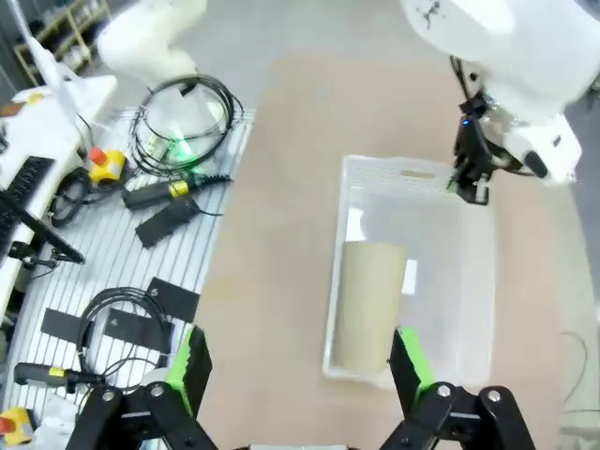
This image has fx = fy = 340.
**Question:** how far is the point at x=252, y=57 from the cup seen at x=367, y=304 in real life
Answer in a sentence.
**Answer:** Measured point to point, the cup seen at x=367, y=304 and the point at x=252, y=57 are 226.5 cm apart.

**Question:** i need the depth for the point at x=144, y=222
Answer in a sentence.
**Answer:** The point at x=144, y=222 has a depth from the camera of 70.3 cm.

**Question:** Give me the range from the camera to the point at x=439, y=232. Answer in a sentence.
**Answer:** Looking through the camera, the point at x=439, y=232 is about 52.7 cm away.

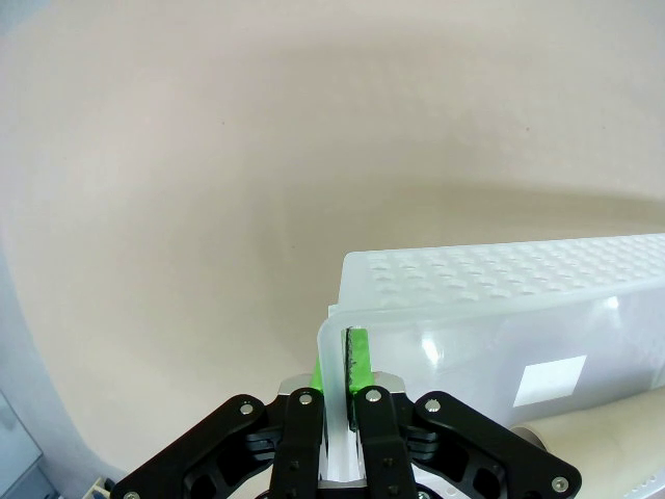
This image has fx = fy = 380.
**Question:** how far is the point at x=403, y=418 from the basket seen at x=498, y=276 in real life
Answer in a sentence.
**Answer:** Measured point to point, the basket seen at x=498, y=276 and the point at x=403, y=418 are 6.5 cm apart.

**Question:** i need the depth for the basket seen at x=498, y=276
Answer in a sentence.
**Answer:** The basket seen at x=498, y=276 has a depth from the camera of 13.1 cm.

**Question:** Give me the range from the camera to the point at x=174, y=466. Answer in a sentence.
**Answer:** Looking through the camera, the point at x=174, y=466 is about 7.7 cm away.

